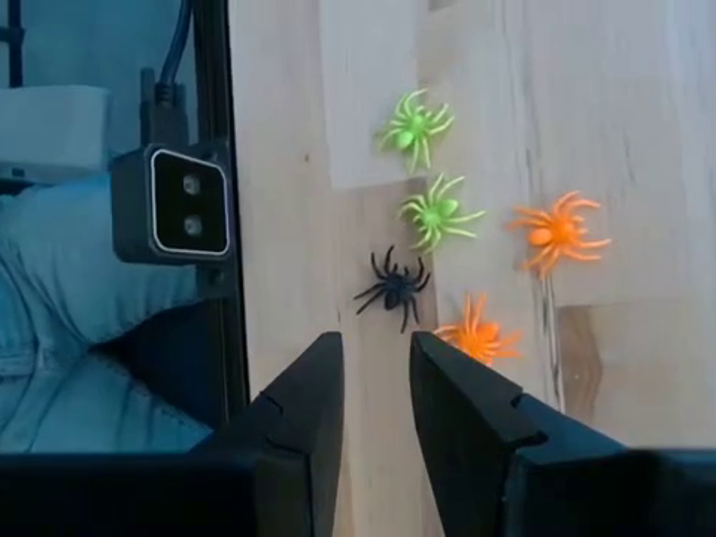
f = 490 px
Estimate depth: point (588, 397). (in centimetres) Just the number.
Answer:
17.5
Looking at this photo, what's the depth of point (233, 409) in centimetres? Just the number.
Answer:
23.2
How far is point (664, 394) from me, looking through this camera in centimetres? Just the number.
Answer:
16.6
